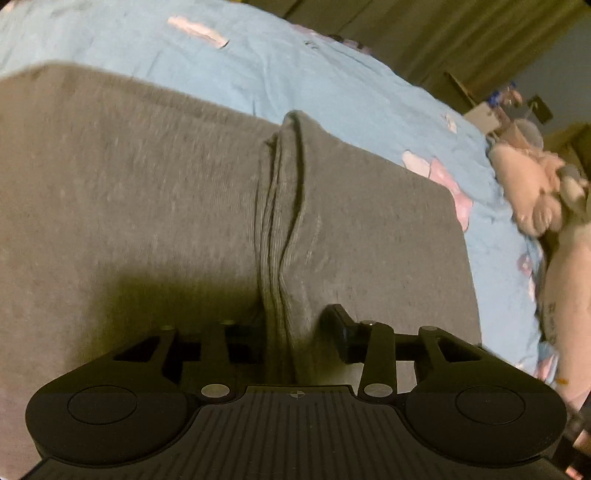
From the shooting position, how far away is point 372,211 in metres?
0.190

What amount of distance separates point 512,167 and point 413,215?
21.21 inches

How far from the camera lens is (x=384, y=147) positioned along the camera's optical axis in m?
0.285

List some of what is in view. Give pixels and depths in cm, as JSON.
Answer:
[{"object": "sheet", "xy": [332, 74], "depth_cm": 30.7}]

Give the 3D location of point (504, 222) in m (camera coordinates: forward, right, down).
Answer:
(0.401, 0.370, -0.044)

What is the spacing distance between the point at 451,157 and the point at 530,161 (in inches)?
13.37

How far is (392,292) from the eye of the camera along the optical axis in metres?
0.175

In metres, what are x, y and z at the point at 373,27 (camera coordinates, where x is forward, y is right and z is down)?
(0.888, 0.320, -0.946)

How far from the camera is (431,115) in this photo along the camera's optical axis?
44.2 centimetres

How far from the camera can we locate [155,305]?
112 mm

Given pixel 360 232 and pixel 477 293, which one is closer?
pixel 360 232

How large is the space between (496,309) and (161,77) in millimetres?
446

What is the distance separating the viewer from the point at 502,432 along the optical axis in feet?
0.122

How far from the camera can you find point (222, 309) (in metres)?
0.125

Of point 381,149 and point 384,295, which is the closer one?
point 384,295

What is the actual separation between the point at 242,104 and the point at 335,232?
128 mm

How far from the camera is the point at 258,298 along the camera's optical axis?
0.134 meters

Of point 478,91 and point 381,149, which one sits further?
point 478,91
